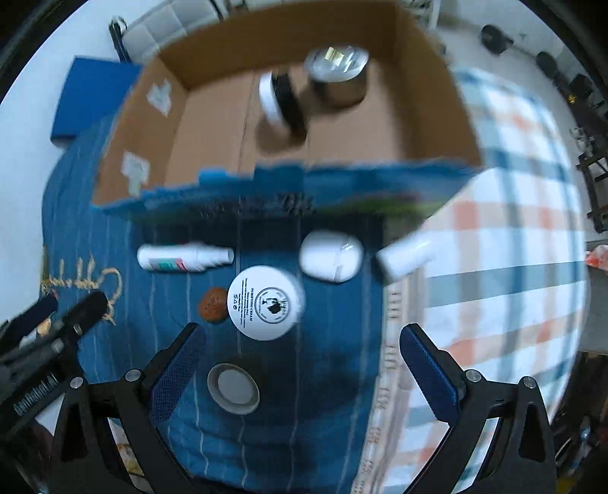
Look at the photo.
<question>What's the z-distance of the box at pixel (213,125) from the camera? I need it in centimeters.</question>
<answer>26 centimeters</answer>
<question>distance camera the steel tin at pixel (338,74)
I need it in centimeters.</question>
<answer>18 centimeters</answer>
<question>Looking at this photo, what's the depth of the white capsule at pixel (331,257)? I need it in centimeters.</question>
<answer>21 centimeters</answer>
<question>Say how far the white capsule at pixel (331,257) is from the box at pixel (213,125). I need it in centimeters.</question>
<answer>23 centimeters</answer>
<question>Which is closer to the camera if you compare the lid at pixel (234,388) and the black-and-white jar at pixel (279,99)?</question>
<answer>the black-and-white jar</answer>
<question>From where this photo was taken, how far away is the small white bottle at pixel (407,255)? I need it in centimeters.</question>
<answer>19 centimeters</answer>
